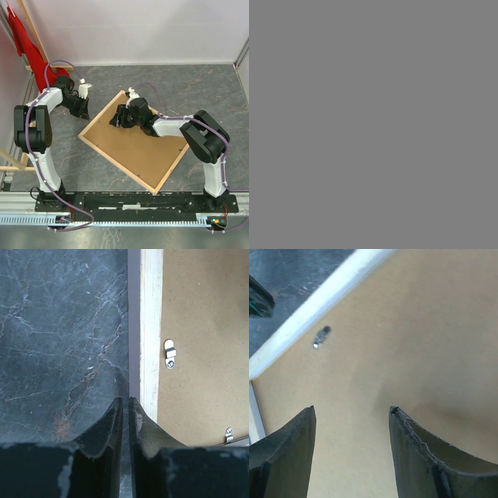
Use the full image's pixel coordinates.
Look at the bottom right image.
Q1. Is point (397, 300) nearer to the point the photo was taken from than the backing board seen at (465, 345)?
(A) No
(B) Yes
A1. (A)

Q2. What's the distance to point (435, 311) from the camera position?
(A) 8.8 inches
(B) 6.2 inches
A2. (B)

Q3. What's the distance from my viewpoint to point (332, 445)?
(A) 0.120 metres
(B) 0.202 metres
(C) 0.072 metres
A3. (B)

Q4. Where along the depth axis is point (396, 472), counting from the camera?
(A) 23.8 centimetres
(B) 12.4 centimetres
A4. (B)

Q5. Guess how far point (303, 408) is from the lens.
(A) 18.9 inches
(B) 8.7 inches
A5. (B)

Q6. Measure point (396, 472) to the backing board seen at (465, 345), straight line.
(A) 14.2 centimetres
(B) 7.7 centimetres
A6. (B)

